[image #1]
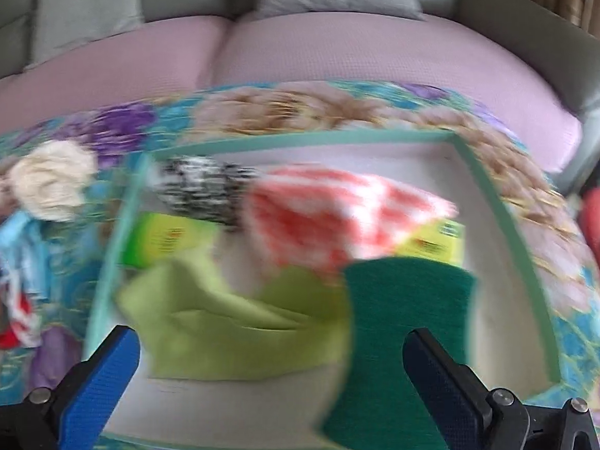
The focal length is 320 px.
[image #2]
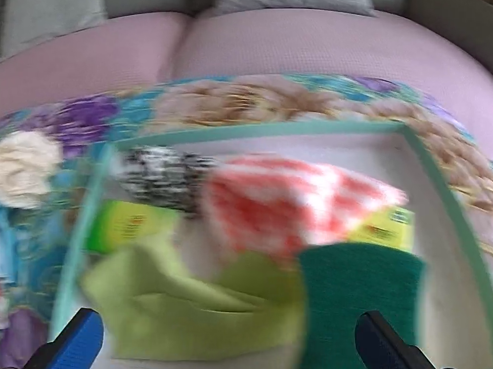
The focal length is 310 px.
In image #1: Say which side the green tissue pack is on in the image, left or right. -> left
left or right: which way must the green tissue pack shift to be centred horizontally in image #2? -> right
